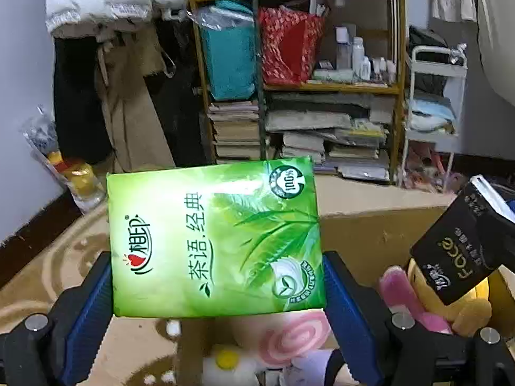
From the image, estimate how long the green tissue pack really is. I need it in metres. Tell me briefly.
0.068 meters or so.
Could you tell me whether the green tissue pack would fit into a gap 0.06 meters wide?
Yes.
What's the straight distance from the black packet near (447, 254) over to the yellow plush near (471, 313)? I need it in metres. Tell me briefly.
0.090 meters
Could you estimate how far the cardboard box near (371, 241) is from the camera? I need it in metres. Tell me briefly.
Looks like 0.266 meters.
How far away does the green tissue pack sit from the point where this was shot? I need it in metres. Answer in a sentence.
It's about 0.100 meters away.
